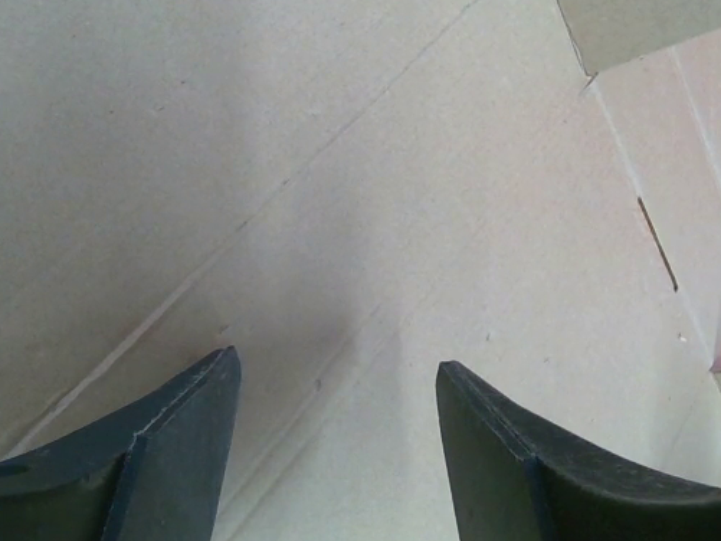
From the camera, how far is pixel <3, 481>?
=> 6.3 centimeters
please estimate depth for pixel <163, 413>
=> 9.8 centimeters
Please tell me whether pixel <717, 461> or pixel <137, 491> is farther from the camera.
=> pixel <717, 461>
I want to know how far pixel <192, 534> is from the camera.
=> 10.8 centimeters
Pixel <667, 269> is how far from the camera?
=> 27.6 centimeters
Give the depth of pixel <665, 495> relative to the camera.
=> 6.3 centimeters
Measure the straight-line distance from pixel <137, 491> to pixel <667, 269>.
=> 26.9 centimeters
